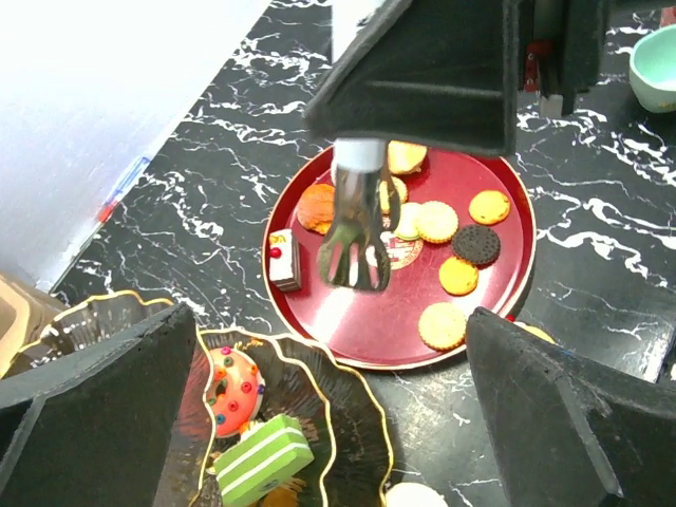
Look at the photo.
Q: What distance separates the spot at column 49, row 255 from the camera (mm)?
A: 662
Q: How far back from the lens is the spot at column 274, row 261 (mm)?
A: 516
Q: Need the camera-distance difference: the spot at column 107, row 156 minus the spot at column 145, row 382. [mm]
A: 571
